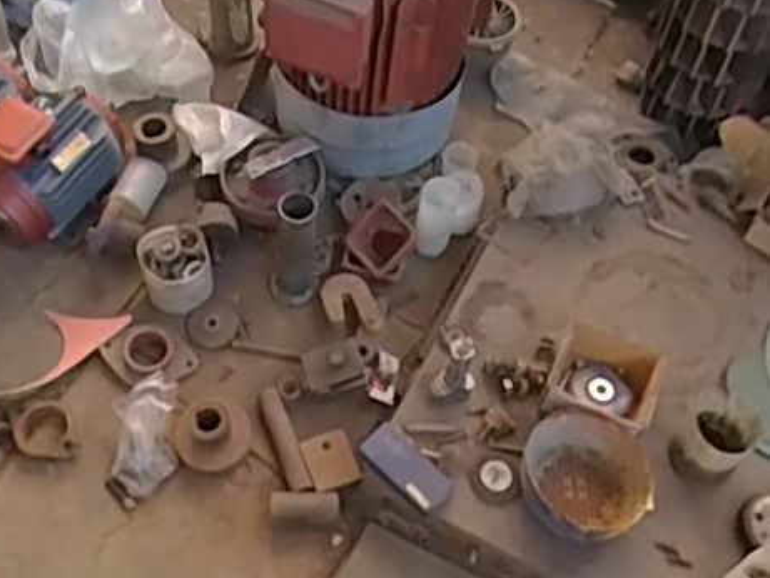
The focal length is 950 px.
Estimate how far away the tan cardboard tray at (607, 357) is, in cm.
145.5
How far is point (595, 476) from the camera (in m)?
1.31
